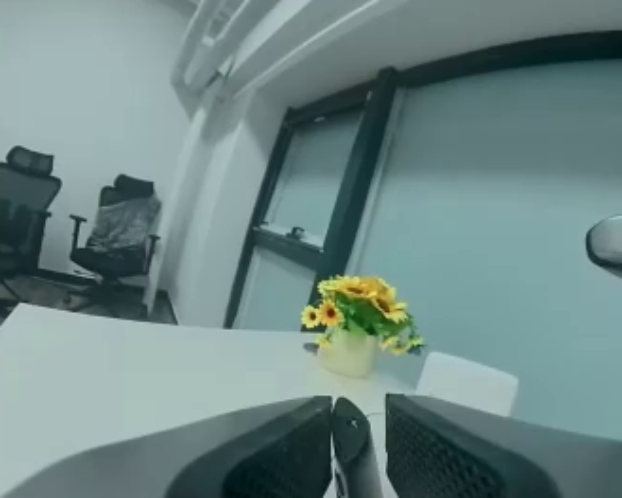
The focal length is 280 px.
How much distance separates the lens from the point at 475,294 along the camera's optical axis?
0.748 m

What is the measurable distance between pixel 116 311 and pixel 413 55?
2.553 metres

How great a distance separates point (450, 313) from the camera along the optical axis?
0.800 metres

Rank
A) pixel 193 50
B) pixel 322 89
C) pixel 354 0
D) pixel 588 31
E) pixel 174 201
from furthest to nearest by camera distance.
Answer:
pixel 174 201
pixel 193 50
pixel 322 89
pixel 354 0
pixel 588 31

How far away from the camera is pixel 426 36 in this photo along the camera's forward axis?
2.714 ft

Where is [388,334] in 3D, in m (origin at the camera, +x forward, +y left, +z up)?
(0.445, -0.124, -0.141)

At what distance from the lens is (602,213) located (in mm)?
487

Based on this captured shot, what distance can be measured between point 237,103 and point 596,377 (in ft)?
8.124

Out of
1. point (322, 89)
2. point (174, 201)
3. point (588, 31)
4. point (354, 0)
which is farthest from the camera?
point (174, 201)

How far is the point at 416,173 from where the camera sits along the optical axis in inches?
39.48

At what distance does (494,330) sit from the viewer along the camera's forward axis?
67.9cm

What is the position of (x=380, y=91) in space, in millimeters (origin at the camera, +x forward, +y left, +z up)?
(1096, -277, 670)

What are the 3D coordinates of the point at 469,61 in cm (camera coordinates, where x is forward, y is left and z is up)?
(80.8, -53.9, 68.0)

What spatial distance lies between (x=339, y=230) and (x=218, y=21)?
8.237 ft

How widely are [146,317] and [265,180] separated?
147.1 centimetres

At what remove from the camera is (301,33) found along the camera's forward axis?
4.322 ft

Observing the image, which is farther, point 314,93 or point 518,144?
point 314,93

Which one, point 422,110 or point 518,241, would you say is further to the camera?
point 422,110

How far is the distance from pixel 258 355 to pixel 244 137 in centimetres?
161.7

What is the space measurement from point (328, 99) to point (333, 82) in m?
0.138

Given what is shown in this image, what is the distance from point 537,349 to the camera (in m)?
0.570

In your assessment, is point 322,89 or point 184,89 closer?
point 322,89

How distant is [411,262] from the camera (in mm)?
956
